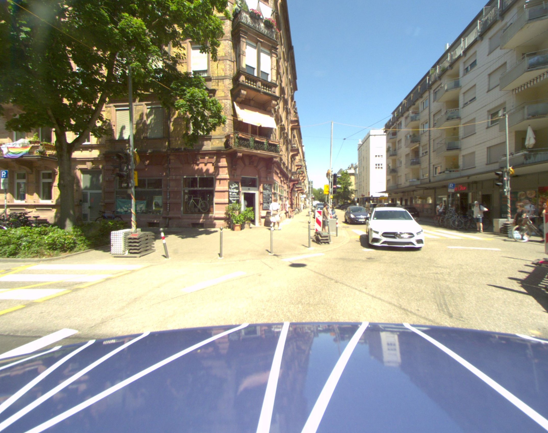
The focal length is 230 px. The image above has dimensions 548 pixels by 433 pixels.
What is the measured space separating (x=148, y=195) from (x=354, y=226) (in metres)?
14.6

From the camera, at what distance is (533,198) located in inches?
524

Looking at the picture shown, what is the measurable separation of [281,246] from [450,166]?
22.1 metres

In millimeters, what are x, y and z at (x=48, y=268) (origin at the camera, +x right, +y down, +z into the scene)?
(-6404, 1460, 7103)

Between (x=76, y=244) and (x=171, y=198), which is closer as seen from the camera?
(x=76, y=244)

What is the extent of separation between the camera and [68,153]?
1445 centimetres

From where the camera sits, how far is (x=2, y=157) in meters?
14.0

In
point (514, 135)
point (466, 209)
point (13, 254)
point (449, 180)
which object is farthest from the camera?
point (466, 209)

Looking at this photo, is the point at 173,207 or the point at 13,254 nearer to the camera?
the point at 13,254

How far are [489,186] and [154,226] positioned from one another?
77.2 ft

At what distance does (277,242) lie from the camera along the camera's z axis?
33.1 feet

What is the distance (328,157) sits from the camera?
12.2m

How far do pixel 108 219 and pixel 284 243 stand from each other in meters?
10.6

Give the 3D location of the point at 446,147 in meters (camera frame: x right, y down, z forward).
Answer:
(15.85, -6.31, 20.21)

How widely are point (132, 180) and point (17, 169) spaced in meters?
7.67

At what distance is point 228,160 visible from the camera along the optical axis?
42.1 feet

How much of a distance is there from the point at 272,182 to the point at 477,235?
1289 cm

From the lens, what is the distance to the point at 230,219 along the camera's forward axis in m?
12.3

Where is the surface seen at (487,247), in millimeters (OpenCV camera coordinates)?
(8625, 1261, 8983)

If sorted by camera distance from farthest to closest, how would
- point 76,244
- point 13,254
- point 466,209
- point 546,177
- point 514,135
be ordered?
point 466,209
point 514,135
point 546,177
point 76,244
point 13,254

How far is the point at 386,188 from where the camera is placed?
36.1 meters

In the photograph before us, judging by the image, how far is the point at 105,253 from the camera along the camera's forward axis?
7047mm
